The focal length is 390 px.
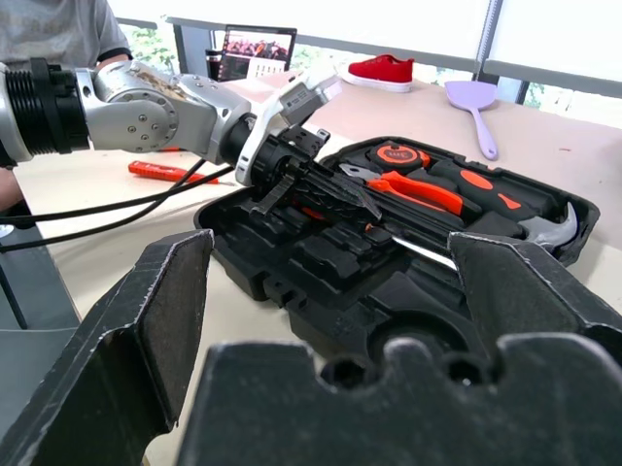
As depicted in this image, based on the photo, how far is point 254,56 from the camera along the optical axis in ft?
3.522

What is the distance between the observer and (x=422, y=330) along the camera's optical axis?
0.751ft

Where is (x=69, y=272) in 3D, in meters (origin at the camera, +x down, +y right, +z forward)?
(0.033, -0.183, 0.293)

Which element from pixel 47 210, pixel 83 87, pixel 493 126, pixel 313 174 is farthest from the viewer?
pixel 493 126

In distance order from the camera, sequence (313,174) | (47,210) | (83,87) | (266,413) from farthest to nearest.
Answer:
(47,210)
(313,174)
(83,87)
(266,413)

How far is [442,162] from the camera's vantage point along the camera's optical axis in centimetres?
40.4

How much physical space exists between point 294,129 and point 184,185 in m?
0.151

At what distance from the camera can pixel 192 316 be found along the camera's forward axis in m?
0.082

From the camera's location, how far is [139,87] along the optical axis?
258 mm

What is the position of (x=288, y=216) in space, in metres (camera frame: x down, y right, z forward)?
(-0.012, -0.015, 0.330)

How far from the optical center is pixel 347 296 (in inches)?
10.30

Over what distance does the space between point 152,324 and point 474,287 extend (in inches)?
2.75

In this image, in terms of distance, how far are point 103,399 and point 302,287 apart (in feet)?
0.709

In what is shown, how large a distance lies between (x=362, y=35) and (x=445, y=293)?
0.895 metres

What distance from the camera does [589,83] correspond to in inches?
27.62

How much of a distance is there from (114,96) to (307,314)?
0.625ft

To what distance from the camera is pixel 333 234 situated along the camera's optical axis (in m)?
0.306

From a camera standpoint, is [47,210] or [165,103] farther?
[47,210]

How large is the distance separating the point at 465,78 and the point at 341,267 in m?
0.766

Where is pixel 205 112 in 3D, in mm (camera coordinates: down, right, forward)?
(-89, -76, 287)

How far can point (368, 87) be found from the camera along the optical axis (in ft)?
2.629
